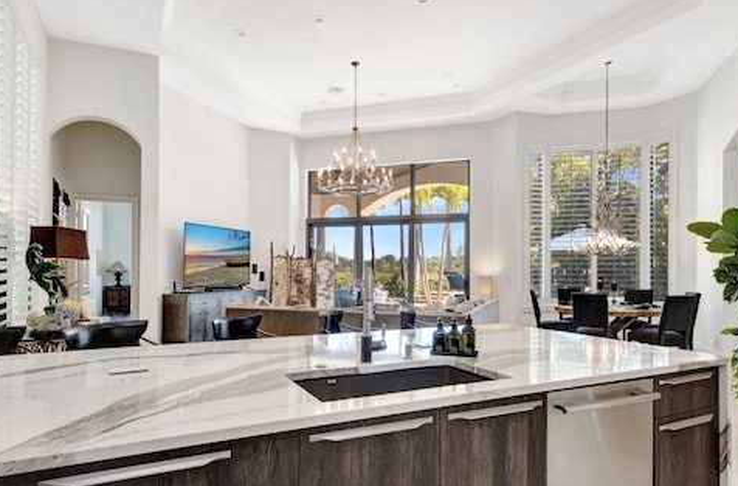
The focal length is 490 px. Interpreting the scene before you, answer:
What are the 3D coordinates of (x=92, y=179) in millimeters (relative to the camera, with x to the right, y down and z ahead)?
(-3380, -766, 5980)

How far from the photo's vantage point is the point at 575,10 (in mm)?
5163

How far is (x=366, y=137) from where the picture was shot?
8843 mm

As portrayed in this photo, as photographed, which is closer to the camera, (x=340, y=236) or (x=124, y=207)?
(x=124, y=207)

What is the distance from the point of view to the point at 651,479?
1.82 m

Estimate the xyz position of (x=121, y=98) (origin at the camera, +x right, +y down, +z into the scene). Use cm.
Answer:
(-263, -152, 526)

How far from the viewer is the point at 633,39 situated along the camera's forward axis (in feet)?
17.4

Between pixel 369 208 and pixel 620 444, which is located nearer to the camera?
pixel 620 444

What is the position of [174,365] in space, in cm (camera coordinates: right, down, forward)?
(-73, 46, 180)

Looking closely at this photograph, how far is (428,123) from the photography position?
8212 mm

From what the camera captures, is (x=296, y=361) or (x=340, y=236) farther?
(x=340, y=236)

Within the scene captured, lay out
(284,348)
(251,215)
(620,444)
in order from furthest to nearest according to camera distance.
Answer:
(251,215), (284,348), (620,444)

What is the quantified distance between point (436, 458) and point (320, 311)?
4.20 meters

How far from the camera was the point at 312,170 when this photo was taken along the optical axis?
905cm

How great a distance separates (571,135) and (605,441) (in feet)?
22.6

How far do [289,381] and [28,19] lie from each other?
14.0 ft

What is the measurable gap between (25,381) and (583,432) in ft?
6.13

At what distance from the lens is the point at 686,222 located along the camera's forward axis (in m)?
6.91

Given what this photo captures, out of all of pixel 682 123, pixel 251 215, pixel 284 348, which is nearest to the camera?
pixel 284 348

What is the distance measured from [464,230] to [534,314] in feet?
6.48

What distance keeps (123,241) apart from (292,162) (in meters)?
3.34

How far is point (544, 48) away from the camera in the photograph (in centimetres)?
609

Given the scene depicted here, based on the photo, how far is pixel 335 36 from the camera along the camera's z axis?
569 cm
